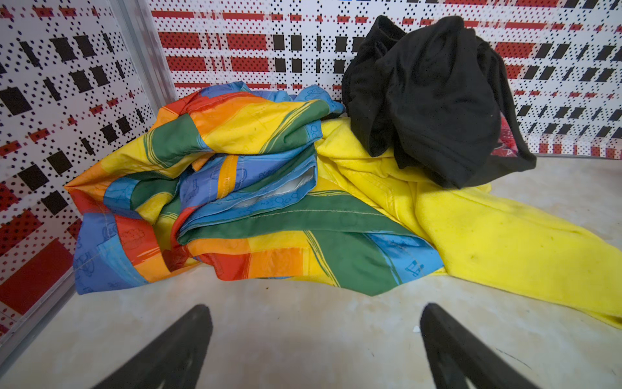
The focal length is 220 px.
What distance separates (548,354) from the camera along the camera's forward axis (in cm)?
18.1

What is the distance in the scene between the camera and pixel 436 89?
228 mm

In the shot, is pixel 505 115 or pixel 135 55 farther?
pixel 135 55

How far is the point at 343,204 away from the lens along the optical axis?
0.220 m

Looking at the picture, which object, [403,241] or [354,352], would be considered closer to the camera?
[354,352]

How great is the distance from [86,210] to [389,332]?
298 mm

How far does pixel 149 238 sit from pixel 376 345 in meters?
0.220

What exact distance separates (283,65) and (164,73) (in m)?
0.219

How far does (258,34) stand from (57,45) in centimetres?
25.7

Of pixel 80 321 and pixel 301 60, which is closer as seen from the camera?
pixel 80 321

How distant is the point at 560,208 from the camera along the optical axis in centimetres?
32.2

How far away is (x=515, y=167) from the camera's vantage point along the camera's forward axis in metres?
0.231

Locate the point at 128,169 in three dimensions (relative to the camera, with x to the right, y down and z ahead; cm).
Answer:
(-20.9, -2.4, 24.5)

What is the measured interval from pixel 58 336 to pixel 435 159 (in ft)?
1.165

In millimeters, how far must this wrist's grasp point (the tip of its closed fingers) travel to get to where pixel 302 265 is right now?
101

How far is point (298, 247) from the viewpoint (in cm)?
20.1

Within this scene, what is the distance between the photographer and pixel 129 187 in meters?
0.278

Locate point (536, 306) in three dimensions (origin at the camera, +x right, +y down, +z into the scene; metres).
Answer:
(0.215, 0.103, 0.211)

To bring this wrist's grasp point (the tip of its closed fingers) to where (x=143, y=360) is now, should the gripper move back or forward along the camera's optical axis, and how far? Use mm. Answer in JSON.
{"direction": "back", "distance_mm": 31}

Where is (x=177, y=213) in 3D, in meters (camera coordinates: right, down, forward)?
(-0.165, 0.023, 0.262)

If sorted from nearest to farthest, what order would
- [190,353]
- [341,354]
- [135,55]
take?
[190,353] → [341,354] → [135,55]

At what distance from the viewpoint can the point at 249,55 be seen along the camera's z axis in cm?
39.7

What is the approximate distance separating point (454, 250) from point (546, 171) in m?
0.343

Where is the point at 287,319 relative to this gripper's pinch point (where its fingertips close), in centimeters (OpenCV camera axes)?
(-2.4, 5.5, 10.2)

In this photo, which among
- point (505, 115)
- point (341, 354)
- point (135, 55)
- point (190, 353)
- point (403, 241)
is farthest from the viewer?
point (135, 55)

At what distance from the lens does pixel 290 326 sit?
192 millimetres

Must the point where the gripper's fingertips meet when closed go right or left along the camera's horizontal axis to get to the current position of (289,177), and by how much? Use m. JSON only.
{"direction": "left", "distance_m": 0.027}
